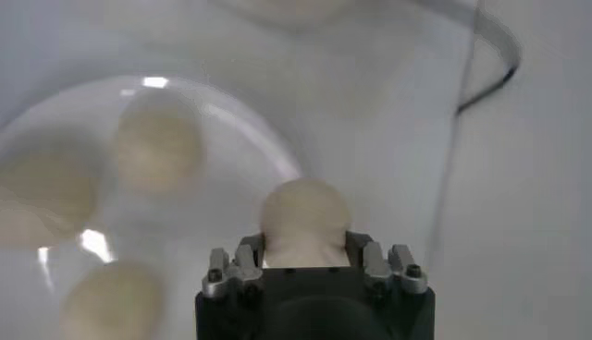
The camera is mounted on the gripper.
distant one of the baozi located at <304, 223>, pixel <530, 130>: pixel <530, 130>
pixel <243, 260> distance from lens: 17.6 cm
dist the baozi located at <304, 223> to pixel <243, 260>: 6.4 cm
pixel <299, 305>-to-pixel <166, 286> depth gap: 18.3 cm
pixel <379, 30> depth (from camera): 42.5 cm
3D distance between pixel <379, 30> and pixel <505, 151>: 23.1 cm
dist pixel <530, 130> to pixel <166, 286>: 46.8 cm
